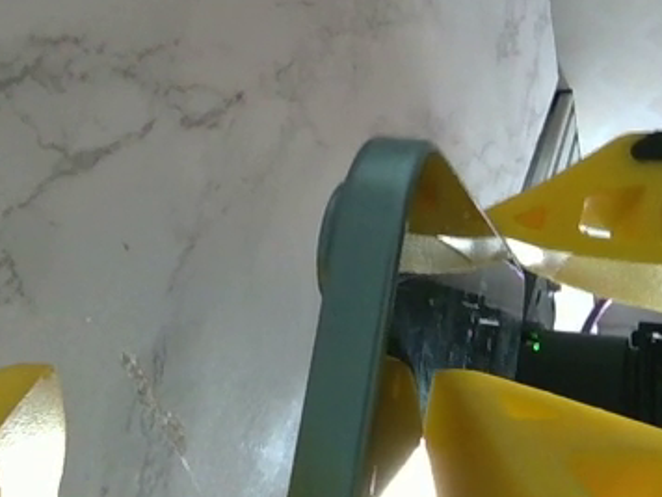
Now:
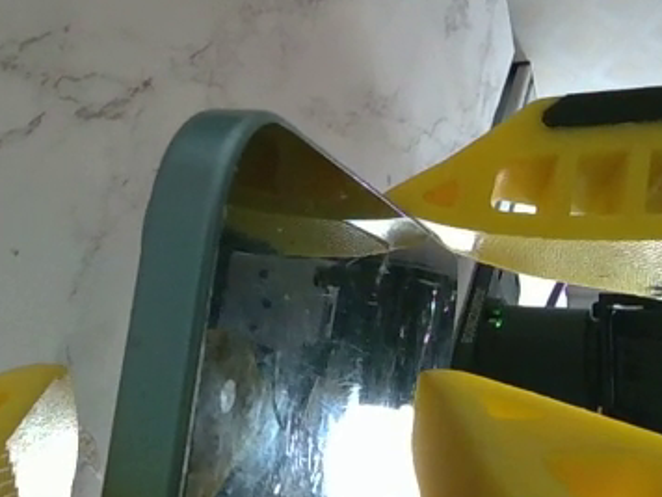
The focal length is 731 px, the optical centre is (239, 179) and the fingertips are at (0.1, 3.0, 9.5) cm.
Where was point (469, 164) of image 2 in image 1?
[558, 191]
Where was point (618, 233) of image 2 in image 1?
out of view
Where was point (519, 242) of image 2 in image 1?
[603, 265]
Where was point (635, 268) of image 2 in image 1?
out of view
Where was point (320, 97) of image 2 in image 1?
[385, 116]
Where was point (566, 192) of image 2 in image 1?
[651, 220]
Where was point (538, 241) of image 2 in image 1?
[622, 264]
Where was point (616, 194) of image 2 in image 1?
out of view
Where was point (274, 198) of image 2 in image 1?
[428, 219]
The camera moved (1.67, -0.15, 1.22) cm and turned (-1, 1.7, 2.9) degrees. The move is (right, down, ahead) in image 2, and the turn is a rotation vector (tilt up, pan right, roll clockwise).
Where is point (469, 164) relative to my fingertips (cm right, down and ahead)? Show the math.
In image 1: (558, 191)
Lens distortion: small
Without the rotation = (558, 191) rotated by (1, -1.7, -2.9) degrees = (532, 163)
Parallax in x = 532 − 469 = 63 px
Pixels from centre = 532 − 239 = 293 px
Depth = (focal length × move right − pixels from centre × move ahead) ÷ parallax = (731 × 1.67 − 293 × 1.22) ÷ 63 = (1220.77 − 357.46) ÷ 63 = 863.31 ÷ 63 = 13.7 cm
Right of the camera = (x − centre x) × depth ÷ focal length = (469 − 239) × 13.7 ÷ 731 = 4.3 cm
Down from the camera = (y − centre y) × depth ÷ focal length = (164 − 179) × 13.7 ÷ 731 = -0.3 cm
Offset = (right, down, depth) − fingertips = (4.3, -0.3, 13.7) − (0.1, 3.0, 9.5) = (4.2, -3.3, 4.2) cm
Would the fingertips close on that exact spot? no
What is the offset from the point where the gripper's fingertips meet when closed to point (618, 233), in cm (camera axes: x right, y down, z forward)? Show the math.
In image 1: out of view, so can't triangulate
Estimated depth ≈ 11.8 cm
Right of the camera = (x − centre x) × depth ÷ focal length = (618 − 239) × 11.8 ÷ 731 = 6.1 cm
Down from the camera = (y − centre y) × depth ÷ focal length = (233 − 179) × 11.8 ÷ 731 = 0.9 cm
Offset = (right, down, depth) − fingertips = (6.1, 0.9, 11.8) − (0.1, 3.0, 9.5) = (6.0, -2.1, 2.3) cm
Would the fingertips close on that exact spot? no
